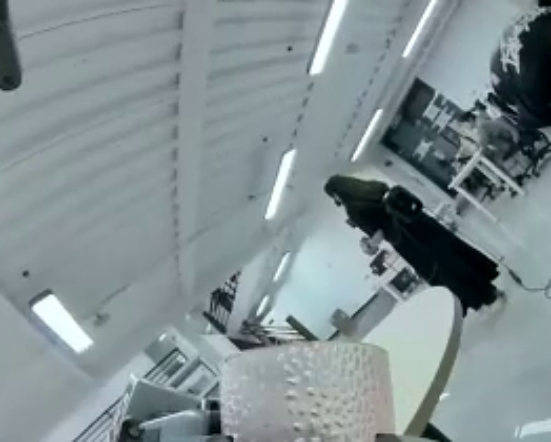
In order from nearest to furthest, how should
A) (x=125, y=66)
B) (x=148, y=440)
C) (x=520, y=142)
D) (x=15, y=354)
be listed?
(x=148, y=440) → (x=125, y=66) → (x=15, y=354) → (x=520, y=142)

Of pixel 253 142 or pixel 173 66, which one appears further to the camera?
pixel 253 142

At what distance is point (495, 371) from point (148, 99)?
3.000 m

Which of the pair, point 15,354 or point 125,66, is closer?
point 125,66

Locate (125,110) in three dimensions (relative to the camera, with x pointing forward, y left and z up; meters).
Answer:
(2.304, 1.128, 0.852)

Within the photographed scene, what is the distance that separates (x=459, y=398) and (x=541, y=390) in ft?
2.088

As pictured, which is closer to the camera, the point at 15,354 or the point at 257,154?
the point at 15,354

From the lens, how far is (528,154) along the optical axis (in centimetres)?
336.7

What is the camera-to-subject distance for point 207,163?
3.508 metres

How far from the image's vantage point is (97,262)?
299.8cm

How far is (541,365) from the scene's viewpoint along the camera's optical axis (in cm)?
107.0

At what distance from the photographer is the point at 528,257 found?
2.032 meters

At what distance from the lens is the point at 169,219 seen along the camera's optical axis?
361.9cm

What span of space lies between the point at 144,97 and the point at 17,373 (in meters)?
3.115

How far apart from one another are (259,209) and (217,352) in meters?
2.393

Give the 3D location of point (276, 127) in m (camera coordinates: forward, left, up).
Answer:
(4.147, -0.006, 1.221)

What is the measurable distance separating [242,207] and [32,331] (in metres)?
3.215

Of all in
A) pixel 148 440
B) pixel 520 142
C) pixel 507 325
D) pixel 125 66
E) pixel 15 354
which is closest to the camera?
pixel 148 440

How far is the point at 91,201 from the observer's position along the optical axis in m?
2.540

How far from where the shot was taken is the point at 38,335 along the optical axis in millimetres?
2526

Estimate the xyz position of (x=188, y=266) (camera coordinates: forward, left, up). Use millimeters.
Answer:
(4385, 1235, -615)

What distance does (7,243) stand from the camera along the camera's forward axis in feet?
6.601

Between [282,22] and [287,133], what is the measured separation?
5.558 feet
